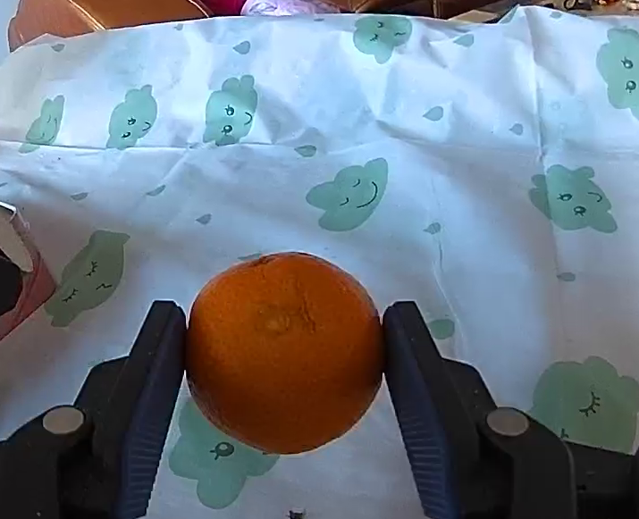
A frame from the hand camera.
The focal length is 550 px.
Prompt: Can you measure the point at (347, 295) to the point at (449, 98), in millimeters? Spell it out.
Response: Two hundred sixty-one millimetres

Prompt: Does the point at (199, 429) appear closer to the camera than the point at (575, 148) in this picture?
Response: Yes

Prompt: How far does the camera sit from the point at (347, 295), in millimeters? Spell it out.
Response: One hundred eighteen millimetres

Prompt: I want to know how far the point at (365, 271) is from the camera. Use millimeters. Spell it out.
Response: Two hundred fifty-three millimetres

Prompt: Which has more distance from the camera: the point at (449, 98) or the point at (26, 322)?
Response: The point at (449, 98)

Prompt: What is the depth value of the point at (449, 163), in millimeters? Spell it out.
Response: Three hundred five millimetres

